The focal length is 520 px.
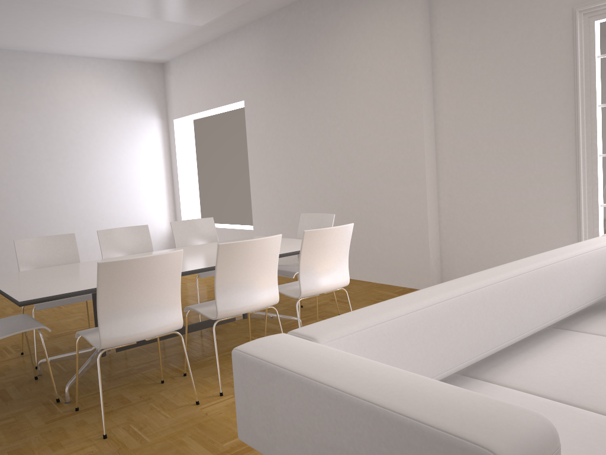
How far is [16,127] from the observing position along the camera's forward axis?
8.13 meters

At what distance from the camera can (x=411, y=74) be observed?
541 cm

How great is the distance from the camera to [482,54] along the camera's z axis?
16.3 ft

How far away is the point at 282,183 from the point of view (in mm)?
7262

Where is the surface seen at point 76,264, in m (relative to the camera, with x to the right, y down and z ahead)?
(-1.75, 0.37, 4.06)

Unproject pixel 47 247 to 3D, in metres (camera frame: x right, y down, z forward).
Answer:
(-2.14, 0.26, 4.38)

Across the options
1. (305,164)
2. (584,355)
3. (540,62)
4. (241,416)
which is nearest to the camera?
(241,416)

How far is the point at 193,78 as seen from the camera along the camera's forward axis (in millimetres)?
8865

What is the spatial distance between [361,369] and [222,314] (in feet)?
7.00

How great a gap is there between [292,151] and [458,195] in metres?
2.51

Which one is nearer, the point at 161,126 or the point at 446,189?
the point at 446,189

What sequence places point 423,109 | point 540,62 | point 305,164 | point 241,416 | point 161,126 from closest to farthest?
point 241,416 < point 540,62 < point 423,109 < point 305,164 < point 161,126

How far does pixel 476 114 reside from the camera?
5.10 meters

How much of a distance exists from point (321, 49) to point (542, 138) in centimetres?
293

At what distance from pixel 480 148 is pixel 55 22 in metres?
5.60

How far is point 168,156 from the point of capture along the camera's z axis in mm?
9759

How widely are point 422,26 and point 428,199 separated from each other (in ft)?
5.76

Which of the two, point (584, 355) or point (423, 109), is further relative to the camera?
point (423, 109)

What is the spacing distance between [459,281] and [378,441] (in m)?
1.10

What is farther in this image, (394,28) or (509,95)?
(394,28)

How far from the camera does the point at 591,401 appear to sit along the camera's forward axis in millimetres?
1660

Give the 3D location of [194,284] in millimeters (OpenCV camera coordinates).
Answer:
(-1383, 864, 6719)

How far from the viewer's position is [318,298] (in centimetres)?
551
